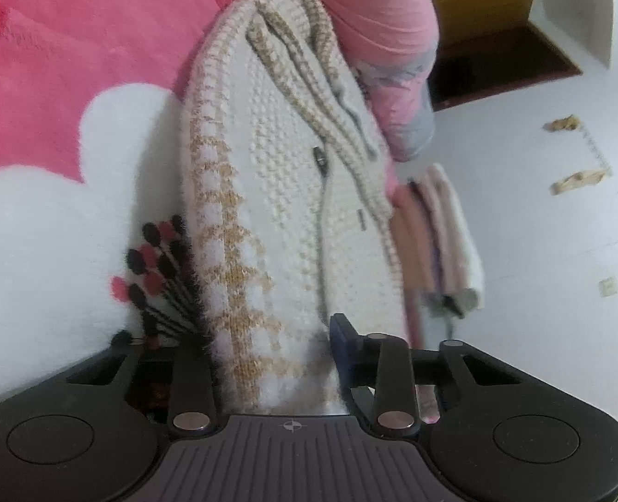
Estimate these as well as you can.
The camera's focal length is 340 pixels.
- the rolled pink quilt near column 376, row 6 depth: 63.2 cm
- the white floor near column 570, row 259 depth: 137.3 cm
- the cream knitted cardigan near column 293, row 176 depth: 26.9 cm
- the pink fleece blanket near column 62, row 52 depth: 9.4 cm
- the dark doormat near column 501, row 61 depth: 213.5 cm
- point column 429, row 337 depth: 64.7 cm
